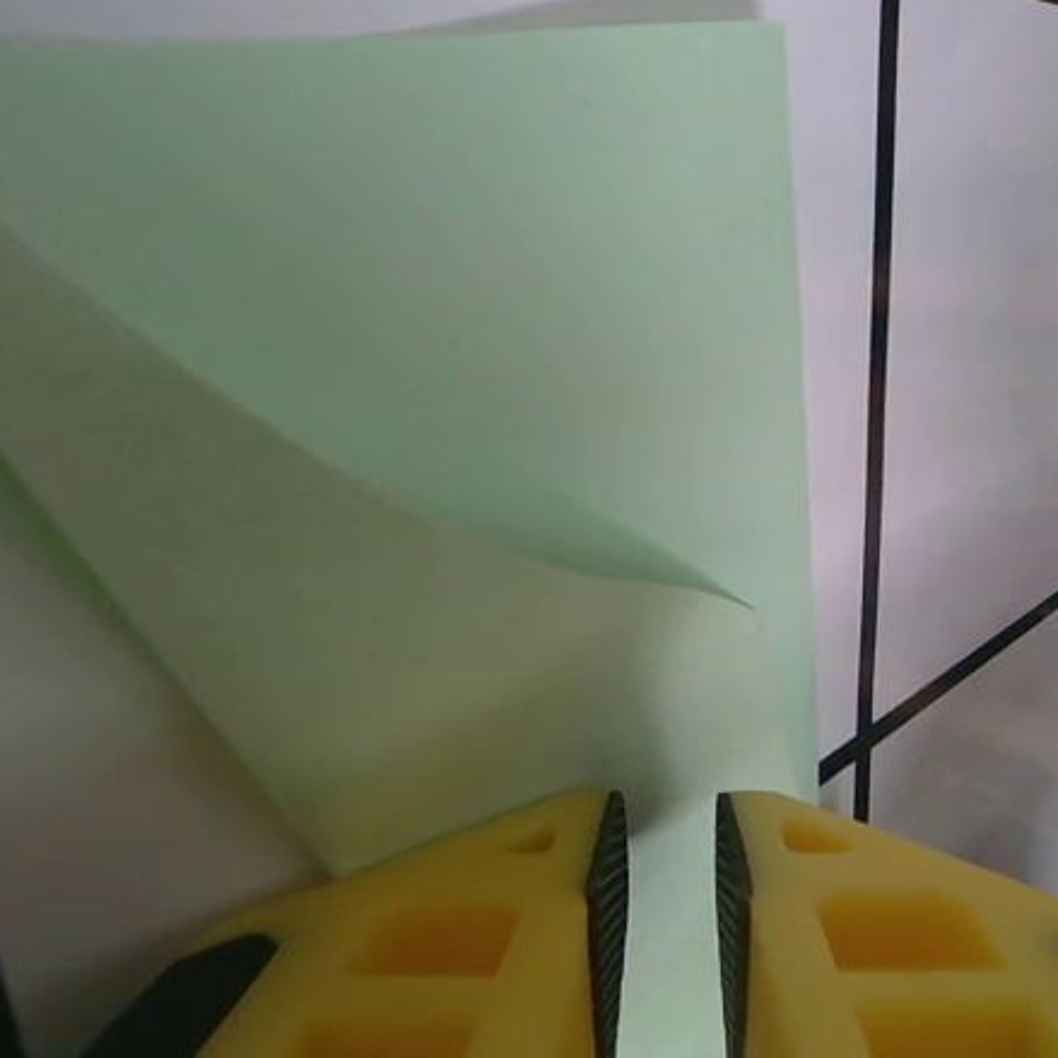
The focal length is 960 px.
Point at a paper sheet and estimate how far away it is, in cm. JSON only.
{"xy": [326, 324], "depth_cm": 6.6}
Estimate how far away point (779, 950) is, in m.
0.063
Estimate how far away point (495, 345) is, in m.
0.077
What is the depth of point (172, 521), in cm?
6.2
